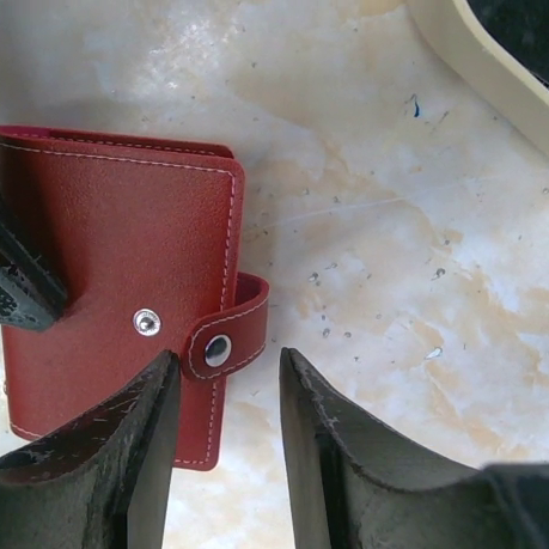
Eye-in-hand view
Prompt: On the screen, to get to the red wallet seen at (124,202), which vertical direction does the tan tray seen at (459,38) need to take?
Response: Down

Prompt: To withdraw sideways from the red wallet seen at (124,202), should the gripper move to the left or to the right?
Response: Right

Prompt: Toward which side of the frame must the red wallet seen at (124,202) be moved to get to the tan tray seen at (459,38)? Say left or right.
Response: Right

